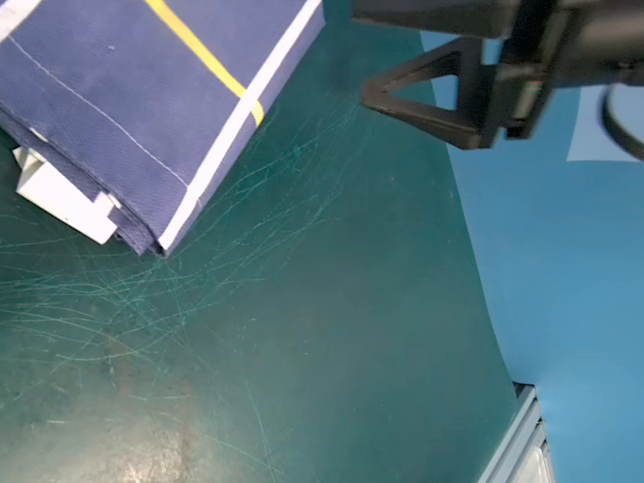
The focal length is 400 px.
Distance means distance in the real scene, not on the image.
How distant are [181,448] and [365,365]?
0.159 metres

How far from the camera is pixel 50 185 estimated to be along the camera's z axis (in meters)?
0.155

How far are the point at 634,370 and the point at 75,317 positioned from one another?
531 mm

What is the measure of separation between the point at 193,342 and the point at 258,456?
81 mm

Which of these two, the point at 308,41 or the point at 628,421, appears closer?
the point at 308,41

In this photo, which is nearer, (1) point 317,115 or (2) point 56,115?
(2) point 56,115

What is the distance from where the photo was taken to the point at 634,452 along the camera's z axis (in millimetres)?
520

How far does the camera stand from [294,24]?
0.277 metres

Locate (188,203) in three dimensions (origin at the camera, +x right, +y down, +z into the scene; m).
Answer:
(-0.070, -0.018, 0.202)

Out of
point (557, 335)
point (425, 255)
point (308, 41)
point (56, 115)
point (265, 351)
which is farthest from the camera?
point (557, 335)

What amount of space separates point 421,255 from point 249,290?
19.7 cm

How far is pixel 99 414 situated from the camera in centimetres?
16.5

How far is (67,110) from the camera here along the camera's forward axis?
0.162 meters

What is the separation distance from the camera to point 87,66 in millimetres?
174

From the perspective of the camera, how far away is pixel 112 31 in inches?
7.32

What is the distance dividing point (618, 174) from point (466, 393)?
221 millimetres

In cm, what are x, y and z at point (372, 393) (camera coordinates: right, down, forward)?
(3.6, 11.0, 31.9)

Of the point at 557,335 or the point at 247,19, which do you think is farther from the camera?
the point at 557,335

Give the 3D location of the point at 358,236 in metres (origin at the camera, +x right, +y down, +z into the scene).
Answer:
(0.024, -0.003, 0.323)

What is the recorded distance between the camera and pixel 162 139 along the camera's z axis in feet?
0.649

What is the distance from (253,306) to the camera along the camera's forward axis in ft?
0.789

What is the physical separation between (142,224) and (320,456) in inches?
7.44

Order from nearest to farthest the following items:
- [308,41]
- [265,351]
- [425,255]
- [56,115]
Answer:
1. [56,115]
2. [265,351]
3. [308,41]
4. [425,255]
